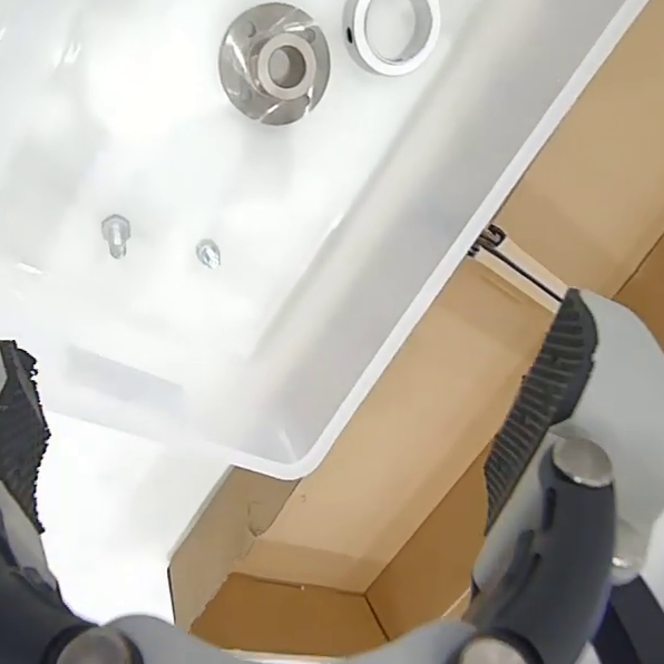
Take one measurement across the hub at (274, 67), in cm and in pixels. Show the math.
Real span ≈ 5.7 cm
Endpoints: (274, 2), (274, 126)
Span in pixels = 126 − 2 = 124 px
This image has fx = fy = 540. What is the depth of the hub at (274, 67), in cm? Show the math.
Depth = focal length × real span / span in pixels = 540 × 5.7 / 124 = 24.8 cm
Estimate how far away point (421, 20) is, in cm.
27.6
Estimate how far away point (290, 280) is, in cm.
32.9
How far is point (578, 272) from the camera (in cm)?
39.5
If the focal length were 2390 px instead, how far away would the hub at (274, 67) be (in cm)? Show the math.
Depth = focal length × real span / span in pixels = 2390 × 5.7 / 124 = 109.9 cm
